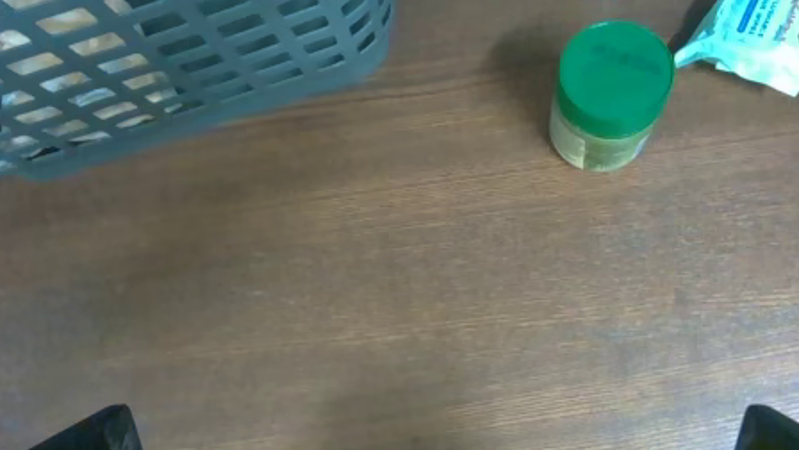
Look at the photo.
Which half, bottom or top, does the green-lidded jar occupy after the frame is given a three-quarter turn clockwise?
top
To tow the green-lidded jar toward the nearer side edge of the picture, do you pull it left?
no
